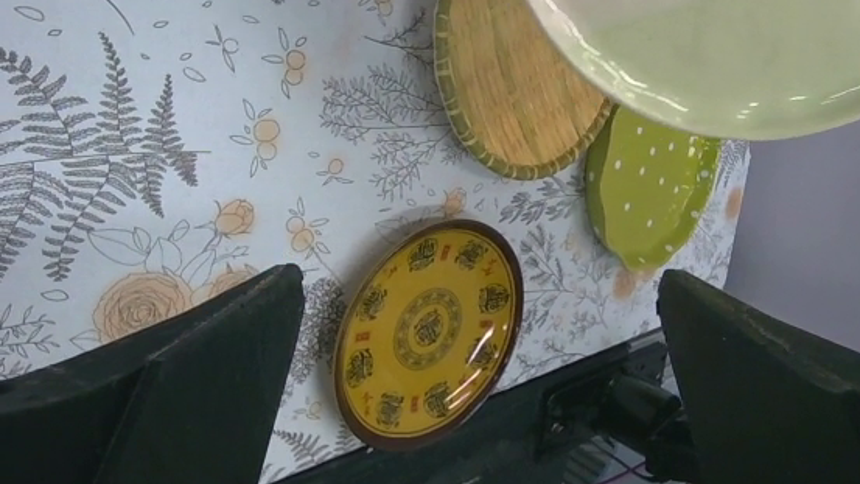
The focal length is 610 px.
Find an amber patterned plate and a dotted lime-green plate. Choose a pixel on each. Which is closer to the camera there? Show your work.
Amber patterned plate: at (430, 326), depth ≈ 39.0 cm
Dotted lime-green plate: at (650, 171), depth ≈ 53.1 cm
Comparison: 39.0 < 53.1
Answer: amber patterned plate
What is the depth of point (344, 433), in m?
0.367
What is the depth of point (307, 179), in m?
0.311
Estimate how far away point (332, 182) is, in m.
0.321
